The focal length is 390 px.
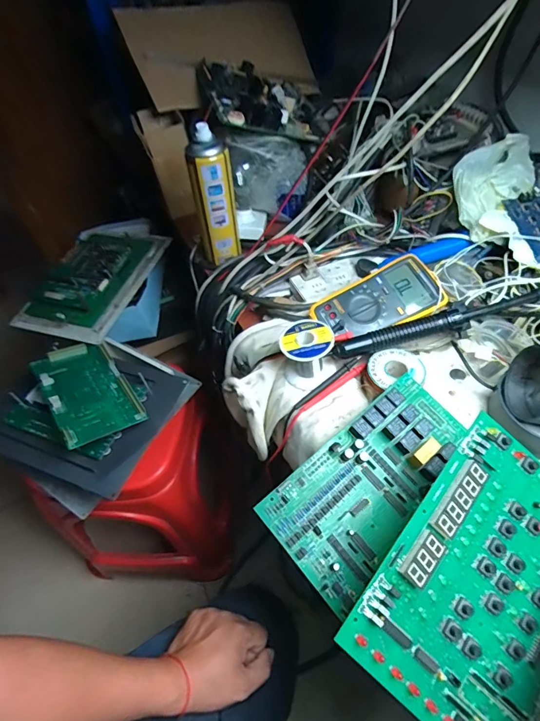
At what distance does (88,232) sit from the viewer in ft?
2.971

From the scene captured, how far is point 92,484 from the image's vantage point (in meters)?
0.597

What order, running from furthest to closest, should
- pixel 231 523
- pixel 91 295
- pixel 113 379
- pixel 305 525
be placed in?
pixel 231 523 > pixel 91 295 > pixel 113 379 > pixel 305 525

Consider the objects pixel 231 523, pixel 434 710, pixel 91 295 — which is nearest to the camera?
pixel 434 710

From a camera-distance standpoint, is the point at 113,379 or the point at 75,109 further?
the point at 75,109

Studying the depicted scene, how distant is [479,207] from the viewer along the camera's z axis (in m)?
0.593

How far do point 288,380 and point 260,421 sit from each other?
6.7 cm

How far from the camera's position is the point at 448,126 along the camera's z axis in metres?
0.626

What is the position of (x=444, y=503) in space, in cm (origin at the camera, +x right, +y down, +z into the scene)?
(13.8, 11.2, 30.8)

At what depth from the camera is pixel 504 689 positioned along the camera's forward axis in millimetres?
283

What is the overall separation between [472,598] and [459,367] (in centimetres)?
28.4

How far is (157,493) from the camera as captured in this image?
685 mm

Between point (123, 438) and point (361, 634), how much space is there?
1.542 feet

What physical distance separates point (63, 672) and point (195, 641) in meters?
0.161

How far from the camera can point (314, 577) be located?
353 mm

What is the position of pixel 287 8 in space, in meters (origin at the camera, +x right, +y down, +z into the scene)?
(0.036, -0.734, 0.814)

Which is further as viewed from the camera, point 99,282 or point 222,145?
point 99,282

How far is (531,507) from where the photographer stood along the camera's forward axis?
0.325 metres

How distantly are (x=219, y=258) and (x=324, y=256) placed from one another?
0.183 m

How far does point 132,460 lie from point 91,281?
379 millimetres

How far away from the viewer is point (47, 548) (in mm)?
1037

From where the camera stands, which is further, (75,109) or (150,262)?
(75,109)

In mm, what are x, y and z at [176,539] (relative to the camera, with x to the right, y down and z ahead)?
(-198, 380, 830)
